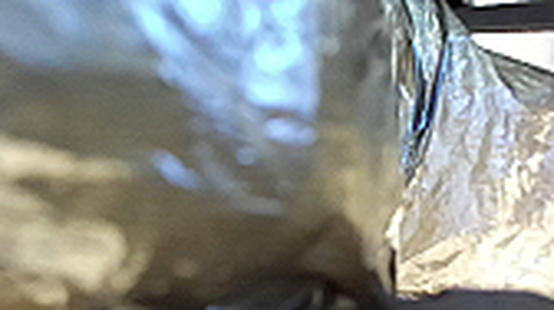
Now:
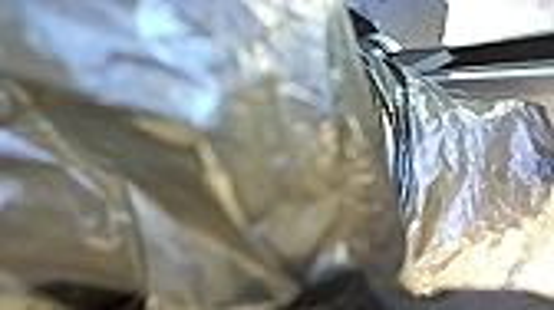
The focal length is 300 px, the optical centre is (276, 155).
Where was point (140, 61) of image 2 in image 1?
out of view
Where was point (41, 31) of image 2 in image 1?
out of view
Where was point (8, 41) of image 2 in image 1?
out of view
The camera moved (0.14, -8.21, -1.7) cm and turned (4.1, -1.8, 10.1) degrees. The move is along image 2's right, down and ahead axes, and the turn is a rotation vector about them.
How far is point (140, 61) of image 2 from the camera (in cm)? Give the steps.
Same point in image 1: out of view, so can't triangulate
Depth: about 8.0 cm
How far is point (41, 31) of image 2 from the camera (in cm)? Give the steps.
Same point in image 1: out of view, so can't triangulate
Depth: about 7.3 cm
